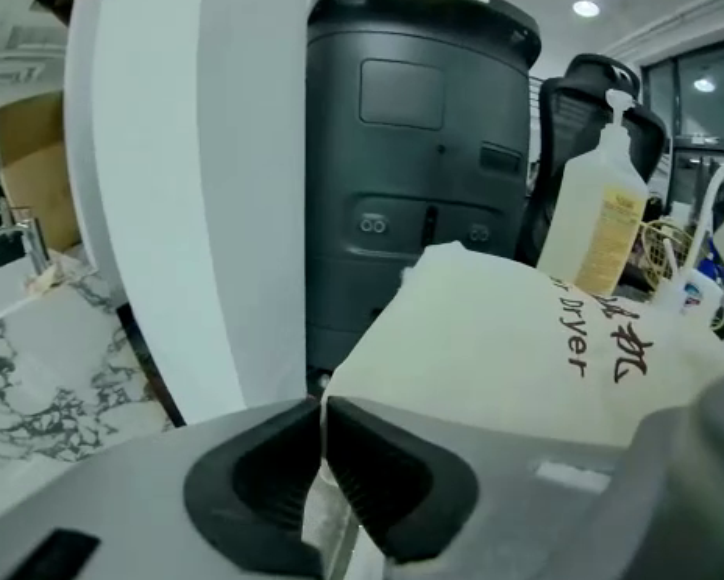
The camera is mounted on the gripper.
What is the distance between the camera and the dark bin at (428, 158) in metres? 0.405 m
How far off is pixel (247, 290) from whoever took this picture in metres? 0.267 m
How long would a straight line from the white pillar at (202, 142) to pixel (163, 141) be in metres? 0.047 m
distance from camera to the white pillar at (202, 142) in metres? 0.150 m
